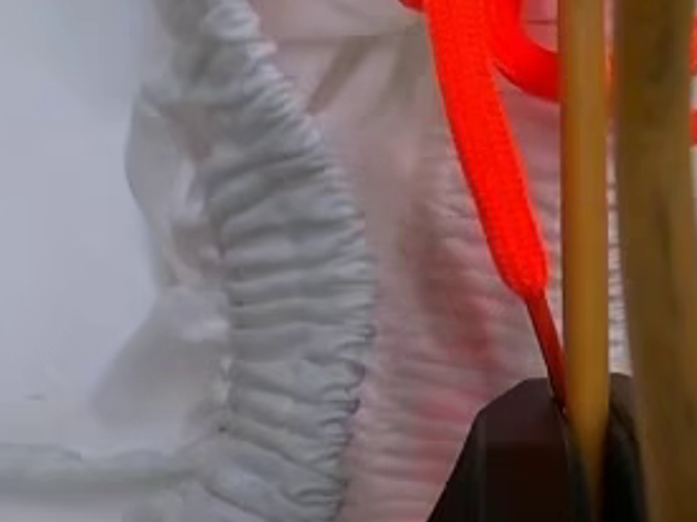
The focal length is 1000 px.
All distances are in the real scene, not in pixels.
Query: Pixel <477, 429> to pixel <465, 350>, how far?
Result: 19 mm
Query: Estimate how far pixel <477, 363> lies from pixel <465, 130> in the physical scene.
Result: 21 mm
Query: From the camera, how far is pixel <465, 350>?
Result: 93 mm
